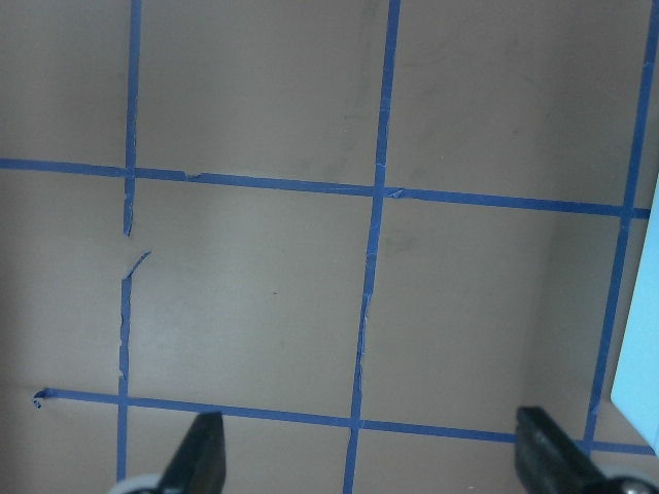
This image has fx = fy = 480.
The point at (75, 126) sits 47cm from the camera.
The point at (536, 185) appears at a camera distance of 46cm.
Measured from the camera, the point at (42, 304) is 50cm away.
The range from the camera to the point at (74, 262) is 49cm.
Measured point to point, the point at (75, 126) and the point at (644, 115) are 54cm apart.
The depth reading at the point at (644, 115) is 44cm.
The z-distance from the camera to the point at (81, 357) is 50cm.
